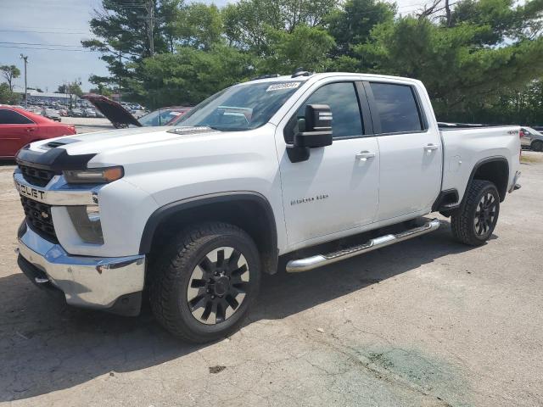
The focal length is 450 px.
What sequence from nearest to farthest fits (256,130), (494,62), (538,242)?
(256,130)
(538,242)
(494,62)

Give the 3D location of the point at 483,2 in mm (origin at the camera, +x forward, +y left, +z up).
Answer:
(24703, -11591, 11034)

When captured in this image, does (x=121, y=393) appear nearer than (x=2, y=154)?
Yes

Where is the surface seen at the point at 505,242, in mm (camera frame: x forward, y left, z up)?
(5996, -3107, -513)

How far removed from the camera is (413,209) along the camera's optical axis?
15.4 ft

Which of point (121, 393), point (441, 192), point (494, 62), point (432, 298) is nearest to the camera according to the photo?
point (121, 393)

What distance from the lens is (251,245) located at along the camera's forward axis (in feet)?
11.0

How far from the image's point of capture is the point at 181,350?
3189 mm

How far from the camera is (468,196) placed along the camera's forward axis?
5.37 metres

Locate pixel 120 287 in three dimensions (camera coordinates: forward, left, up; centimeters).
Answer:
(281, 94, -53)

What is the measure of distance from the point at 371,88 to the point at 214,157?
2003 mm

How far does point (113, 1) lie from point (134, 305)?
45.4 metres

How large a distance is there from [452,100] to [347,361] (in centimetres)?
2119

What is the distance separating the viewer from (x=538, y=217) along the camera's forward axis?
7.59m

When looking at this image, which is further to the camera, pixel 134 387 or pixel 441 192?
pixel 441 192

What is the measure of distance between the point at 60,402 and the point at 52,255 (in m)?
0.88

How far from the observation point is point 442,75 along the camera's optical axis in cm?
1992

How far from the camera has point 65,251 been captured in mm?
2859

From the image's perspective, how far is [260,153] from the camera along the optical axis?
130 inches

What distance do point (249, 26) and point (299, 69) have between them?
41.6 m

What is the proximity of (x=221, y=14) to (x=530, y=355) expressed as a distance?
45.9m

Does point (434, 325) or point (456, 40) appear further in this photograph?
point (456, 40)

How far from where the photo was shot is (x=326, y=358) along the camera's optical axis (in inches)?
122
